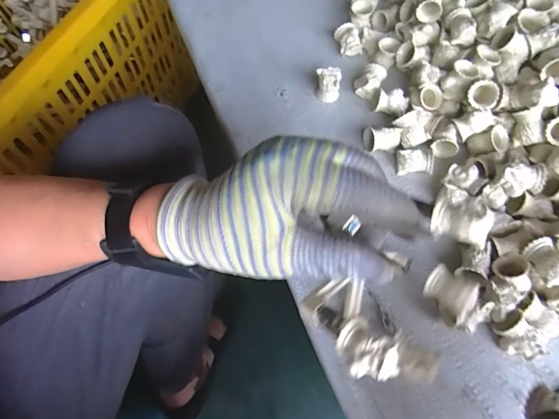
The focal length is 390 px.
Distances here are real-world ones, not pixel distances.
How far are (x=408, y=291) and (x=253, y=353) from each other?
0.421m

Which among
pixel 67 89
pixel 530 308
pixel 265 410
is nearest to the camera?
pixel 530 308

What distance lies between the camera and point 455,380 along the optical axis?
28.0cm

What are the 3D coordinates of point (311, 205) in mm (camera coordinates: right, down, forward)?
(17, -2, 210)

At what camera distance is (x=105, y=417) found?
40.6 cm

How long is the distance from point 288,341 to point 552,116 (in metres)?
0.497

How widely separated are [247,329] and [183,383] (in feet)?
0.486

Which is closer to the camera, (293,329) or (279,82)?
(279,82)

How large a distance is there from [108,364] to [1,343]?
3.67 inches

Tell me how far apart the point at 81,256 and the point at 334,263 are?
19.3cm

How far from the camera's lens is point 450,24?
37.7 centimetres

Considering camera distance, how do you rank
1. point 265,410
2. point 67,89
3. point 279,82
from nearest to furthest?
1. point 279,82
2. point 67,89
3. point 265,410

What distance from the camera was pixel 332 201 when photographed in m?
0.206

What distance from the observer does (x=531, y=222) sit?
31.5 centimetres

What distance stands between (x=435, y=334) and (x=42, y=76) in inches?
20.56

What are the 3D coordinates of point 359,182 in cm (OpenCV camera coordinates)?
(4.3, -1.4, 20.8)

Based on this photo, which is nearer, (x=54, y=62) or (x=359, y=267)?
(x=359, y=267)

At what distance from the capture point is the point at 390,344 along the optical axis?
20.6 cm

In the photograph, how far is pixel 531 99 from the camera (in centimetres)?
31.9

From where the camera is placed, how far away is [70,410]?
1.195 ft

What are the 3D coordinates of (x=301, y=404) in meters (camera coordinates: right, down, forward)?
(0.035, 0.316, 0.630)

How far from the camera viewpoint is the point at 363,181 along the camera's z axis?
0.686ft

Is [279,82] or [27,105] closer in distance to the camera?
[279,82]
